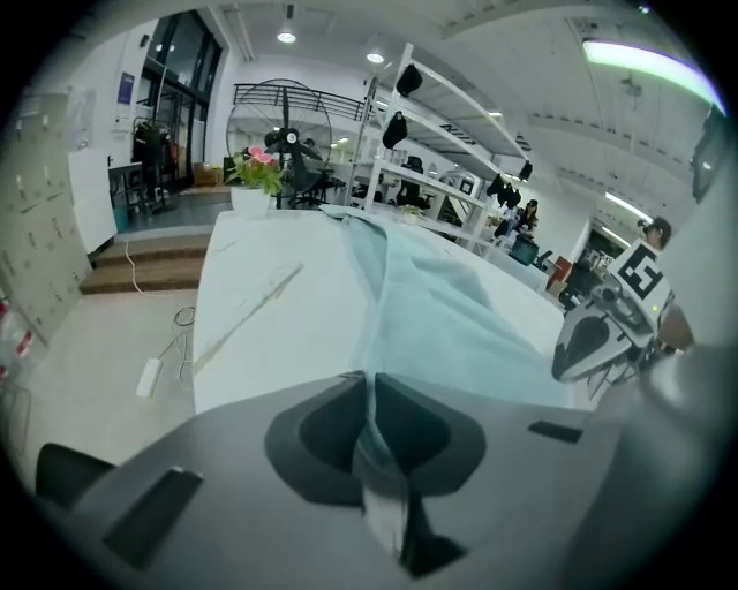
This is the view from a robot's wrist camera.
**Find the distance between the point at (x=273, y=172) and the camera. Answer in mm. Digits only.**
305

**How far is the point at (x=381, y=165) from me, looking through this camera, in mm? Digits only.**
1089

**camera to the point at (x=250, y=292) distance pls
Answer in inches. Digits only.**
6.3

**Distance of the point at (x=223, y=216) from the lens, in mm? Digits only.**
320

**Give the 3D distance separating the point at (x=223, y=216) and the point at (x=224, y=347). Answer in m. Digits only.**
0.385

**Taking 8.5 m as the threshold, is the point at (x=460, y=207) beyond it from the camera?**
no

